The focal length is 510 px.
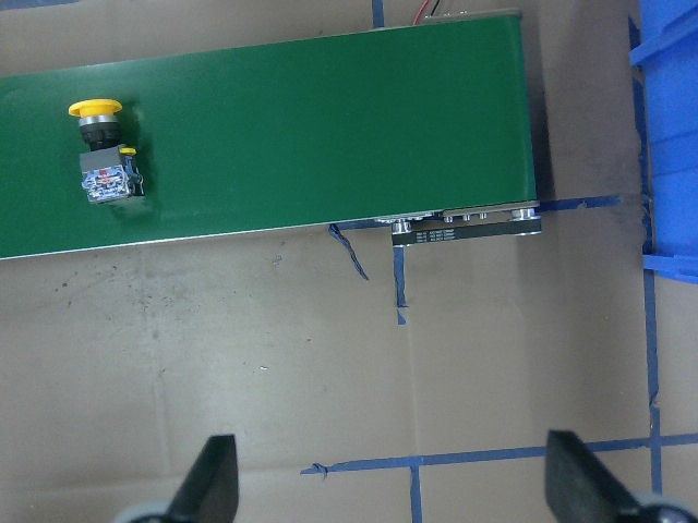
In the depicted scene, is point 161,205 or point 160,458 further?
point 160,458

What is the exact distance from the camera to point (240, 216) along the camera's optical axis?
0.420 metres

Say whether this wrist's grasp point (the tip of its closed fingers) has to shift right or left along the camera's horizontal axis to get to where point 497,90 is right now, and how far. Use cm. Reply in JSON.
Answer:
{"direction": "right", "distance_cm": 10.6}

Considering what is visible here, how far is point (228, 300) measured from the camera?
49.7 cm

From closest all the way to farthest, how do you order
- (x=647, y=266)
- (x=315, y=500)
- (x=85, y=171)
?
(x=85, y=171) < (x=647, y=266) < (x=315, y=500)

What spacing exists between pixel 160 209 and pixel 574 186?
1.234 feet

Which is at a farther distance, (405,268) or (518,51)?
(405,268)

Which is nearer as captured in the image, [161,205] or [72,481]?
[161,205]

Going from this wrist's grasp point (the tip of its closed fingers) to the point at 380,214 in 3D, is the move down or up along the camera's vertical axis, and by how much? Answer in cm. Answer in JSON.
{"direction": "up", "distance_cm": 9.7}

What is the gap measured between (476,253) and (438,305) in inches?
2.43

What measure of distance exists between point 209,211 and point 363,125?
145mm

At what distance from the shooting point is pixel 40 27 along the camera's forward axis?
484mm

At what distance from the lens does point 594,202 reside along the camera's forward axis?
48.3 cm

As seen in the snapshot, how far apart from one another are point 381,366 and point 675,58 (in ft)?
1.221

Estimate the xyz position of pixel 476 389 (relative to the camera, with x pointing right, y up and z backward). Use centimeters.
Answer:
(12.2, -12.6, -49.7)

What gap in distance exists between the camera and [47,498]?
51.4 cm

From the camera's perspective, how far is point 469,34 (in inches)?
16.03

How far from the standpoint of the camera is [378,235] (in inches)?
19.27

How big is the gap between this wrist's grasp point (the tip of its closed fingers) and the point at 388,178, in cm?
28.5

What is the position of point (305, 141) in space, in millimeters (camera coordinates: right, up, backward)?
(-37, 99, -416)

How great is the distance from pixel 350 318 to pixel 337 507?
0.627 feet

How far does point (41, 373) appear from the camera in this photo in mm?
505

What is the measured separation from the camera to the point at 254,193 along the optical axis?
0.419 metres

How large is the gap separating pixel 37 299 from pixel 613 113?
585 mm

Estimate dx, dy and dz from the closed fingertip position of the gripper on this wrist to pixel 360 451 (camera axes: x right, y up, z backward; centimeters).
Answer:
(-0.3, -13.1, -34.4)

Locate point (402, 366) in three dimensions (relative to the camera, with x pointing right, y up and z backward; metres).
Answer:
(0.051, -0.103, -0.497)

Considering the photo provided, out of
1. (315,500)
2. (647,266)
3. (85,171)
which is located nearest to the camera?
(85,171)
